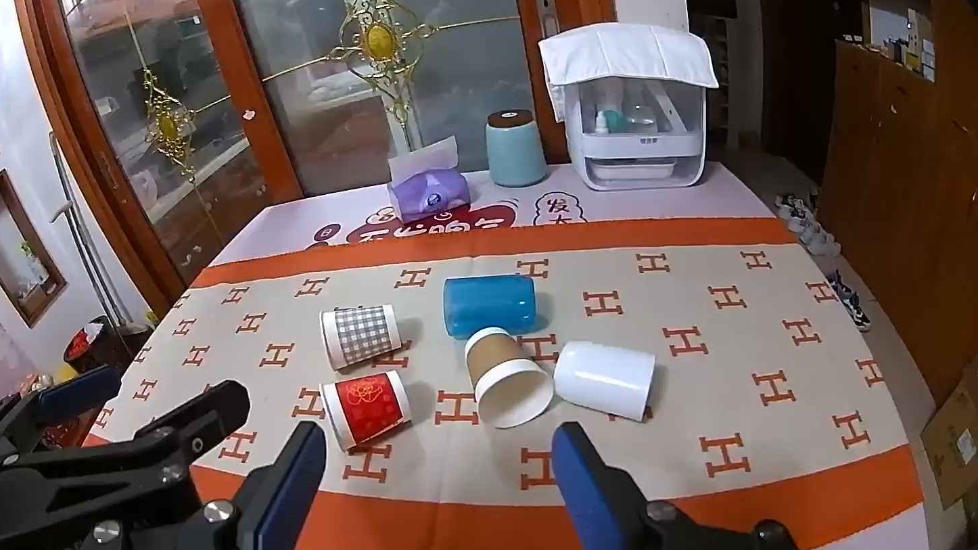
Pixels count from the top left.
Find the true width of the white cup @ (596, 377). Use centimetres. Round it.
Roughly 6 centimetres
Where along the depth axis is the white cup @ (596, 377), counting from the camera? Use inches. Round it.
Roughly 14 inches
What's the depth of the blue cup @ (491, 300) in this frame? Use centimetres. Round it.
Roughly 45 centimetres
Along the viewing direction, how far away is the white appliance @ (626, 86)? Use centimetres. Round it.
Roughly 57 centimetres
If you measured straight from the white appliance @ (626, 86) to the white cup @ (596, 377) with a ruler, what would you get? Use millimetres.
Roughly 527 millimetres
